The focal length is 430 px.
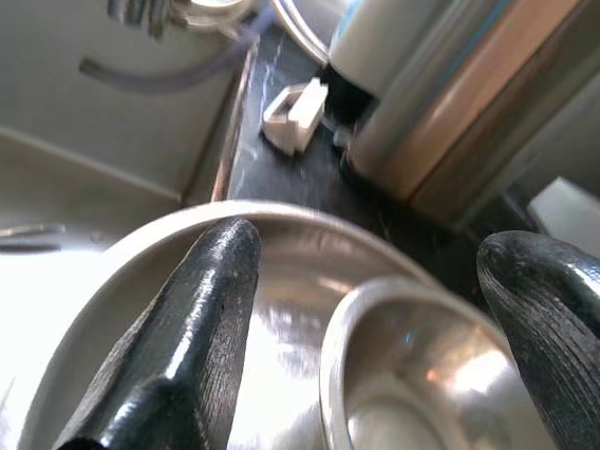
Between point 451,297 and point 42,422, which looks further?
point 451,297

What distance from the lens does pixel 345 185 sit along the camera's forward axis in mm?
306

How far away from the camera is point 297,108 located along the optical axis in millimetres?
303

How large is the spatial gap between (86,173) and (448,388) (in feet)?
1.641

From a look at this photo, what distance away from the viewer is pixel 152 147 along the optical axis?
1.699 ft

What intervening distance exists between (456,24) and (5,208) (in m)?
0.467

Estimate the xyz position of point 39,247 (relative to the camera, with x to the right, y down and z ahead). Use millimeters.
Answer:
(-271, 24, 442)

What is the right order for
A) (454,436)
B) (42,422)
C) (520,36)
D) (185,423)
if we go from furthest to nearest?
1. (520,36)
2. (454,436)
3. (42,422)
4. (185,423)

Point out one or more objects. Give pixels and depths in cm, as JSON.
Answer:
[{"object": "small steel bowl", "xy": [436, 405], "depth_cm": 17.5}]

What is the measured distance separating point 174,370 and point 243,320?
23 mm

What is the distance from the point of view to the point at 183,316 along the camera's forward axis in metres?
0.061

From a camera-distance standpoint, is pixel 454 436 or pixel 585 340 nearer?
pixel 585 340

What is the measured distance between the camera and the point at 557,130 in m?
0.274

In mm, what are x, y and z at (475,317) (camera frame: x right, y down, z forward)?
(77, 40, 181)

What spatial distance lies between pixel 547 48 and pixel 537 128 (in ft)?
0.167

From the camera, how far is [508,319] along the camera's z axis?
0.278 ft

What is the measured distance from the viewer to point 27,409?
9.3 centimetres

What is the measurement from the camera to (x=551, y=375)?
0.072 m
